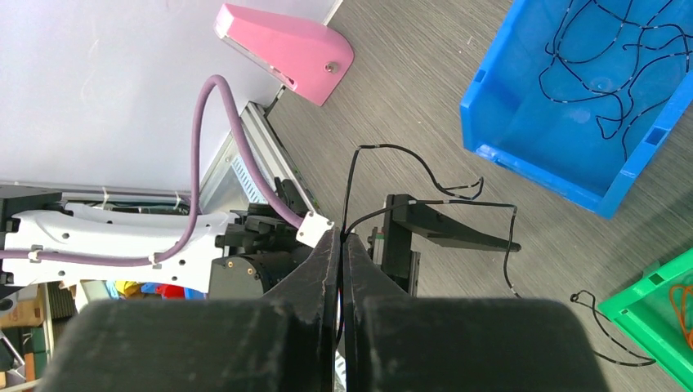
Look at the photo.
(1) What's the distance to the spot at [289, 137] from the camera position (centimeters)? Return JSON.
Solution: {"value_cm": 65.9}
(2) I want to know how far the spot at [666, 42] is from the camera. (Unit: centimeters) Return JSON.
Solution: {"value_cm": 32.2}
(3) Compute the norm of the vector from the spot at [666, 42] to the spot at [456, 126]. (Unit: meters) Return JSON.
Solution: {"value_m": 0.208}
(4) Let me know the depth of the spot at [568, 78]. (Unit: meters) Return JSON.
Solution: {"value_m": 0.372}
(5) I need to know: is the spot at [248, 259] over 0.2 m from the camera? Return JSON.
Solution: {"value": true}
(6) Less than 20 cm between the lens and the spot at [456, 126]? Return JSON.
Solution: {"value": false}
